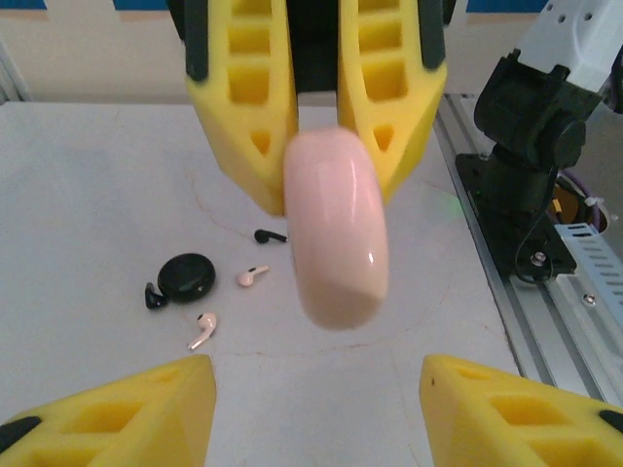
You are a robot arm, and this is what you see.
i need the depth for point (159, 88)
67.3 cm
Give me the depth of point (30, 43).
63.7 cm
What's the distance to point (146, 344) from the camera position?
29.9 cm
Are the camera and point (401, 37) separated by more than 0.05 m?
Yes
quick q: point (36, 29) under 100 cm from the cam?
Yes
